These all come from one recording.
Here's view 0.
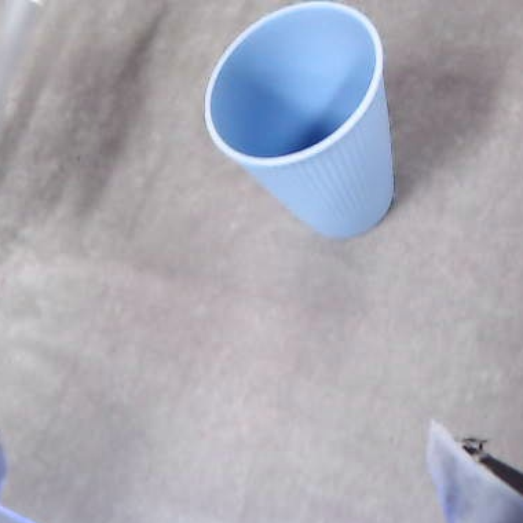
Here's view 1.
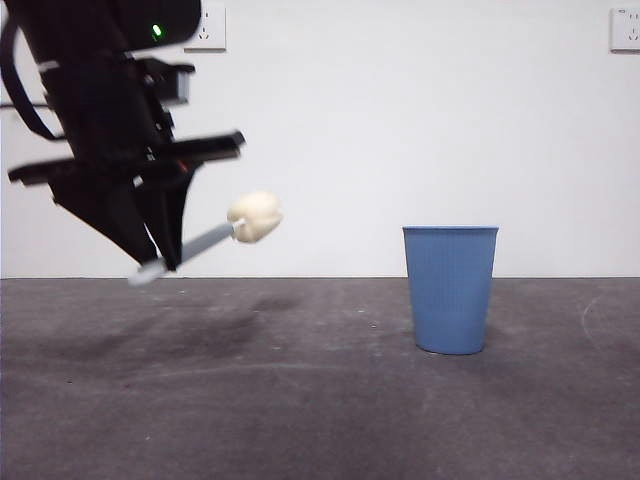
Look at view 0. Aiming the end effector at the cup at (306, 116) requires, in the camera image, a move up.
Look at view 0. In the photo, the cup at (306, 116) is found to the right of the gripper.
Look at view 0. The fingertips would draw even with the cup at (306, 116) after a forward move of 25.8 cm.
